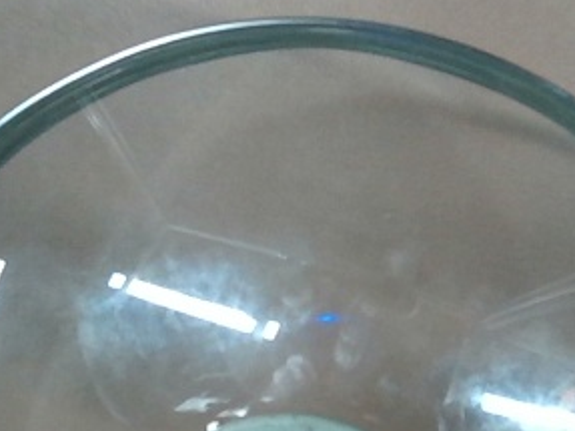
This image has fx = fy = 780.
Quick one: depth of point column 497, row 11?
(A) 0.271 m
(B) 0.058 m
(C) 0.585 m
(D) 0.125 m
A
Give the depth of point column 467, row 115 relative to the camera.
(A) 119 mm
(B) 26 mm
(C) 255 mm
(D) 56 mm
C
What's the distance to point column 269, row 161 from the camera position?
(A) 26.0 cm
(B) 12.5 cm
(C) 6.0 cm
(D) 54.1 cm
A
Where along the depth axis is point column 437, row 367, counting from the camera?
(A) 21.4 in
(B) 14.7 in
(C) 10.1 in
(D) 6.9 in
C
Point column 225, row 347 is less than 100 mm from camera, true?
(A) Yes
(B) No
B
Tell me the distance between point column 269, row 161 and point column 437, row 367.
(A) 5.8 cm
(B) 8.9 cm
B
